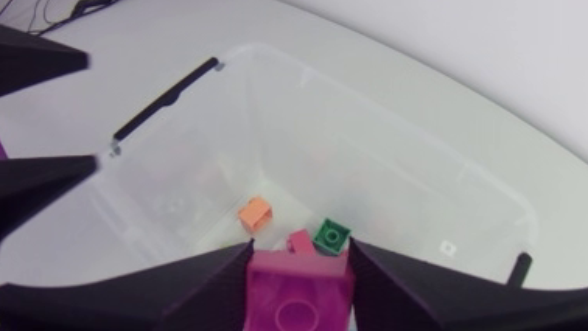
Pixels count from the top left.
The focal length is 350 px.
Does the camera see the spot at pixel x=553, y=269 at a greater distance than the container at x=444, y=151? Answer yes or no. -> yes
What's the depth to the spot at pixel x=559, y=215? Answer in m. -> 0.385
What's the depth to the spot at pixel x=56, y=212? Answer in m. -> 0.404
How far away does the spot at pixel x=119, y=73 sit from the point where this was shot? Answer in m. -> 0.544
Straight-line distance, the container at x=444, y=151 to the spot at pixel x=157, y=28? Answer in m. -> 0.581
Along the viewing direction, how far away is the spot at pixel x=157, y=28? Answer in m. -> 0.607
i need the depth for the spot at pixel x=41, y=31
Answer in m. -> 0.643
